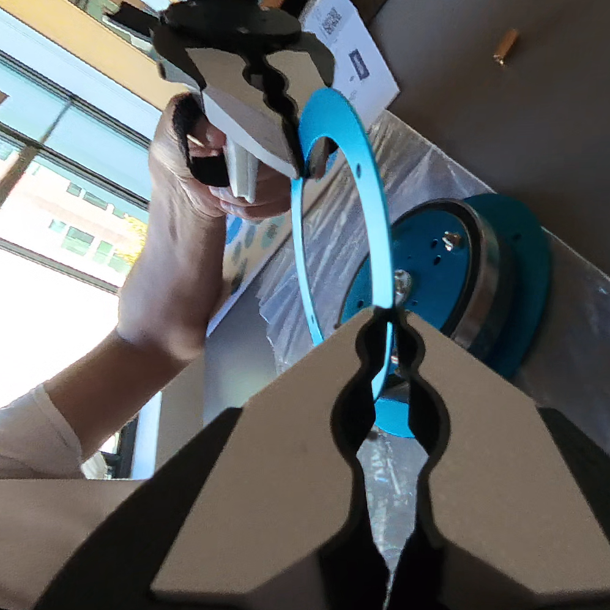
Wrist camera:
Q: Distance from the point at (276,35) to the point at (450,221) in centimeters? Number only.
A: 15.5
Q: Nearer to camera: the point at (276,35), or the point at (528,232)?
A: point at (528,232)
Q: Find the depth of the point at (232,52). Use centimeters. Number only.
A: 29.3
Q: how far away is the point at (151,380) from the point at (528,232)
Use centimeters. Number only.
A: 43.0
